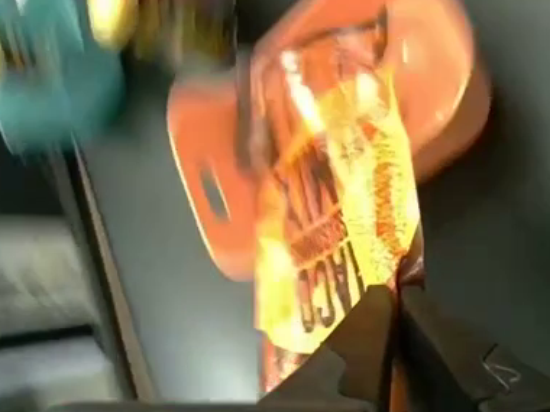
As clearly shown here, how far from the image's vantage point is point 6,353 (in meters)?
1.777

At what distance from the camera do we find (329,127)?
0.445 feet

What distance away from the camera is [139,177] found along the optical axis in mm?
525

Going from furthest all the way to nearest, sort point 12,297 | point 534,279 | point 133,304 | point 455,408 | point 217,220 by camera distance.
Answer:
point 12,297 → point 133,304 → point 217,220 → point 534,279 → point 455,408

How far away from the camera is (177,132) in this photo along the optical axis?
356 millimetres

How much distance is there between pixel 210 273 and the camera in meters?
0.440

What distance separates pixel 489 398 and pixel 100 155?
0.580m

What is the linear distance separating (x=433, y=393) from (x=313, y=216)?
70 mm

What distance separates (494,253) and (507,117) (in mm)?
82

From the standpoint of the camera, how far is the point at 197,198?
33.9 cm

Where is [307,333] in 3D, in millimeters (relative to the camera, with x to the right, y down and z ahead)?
(9, 34, 125)

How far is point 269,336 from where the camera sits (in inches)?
5.34

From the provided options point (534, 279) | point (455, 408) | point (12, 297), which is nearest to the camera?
point (455, 408)

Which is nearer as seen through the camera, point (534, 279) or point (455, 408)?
point (455, 408)

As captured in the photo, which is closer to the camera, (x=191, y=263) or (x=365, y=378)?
(x=365, y=378)

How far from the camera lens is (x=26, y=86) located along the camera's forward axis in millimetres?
551

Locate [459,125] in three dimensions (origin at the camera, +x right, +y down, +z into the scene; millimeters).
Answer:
(98, -43, 238)

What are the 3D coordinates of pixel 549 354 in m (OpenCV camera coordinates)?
(0.154, 0.084, 0.240)

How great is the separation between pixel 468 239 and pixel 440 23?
130 mm

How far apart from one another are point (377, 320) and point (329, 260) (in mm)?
44

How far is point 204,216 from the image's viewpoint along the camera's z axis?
33.4 cm

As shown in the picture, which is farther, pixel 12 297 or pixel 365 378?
pixel 12 297

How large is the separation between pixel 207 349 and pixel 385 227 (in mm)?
359
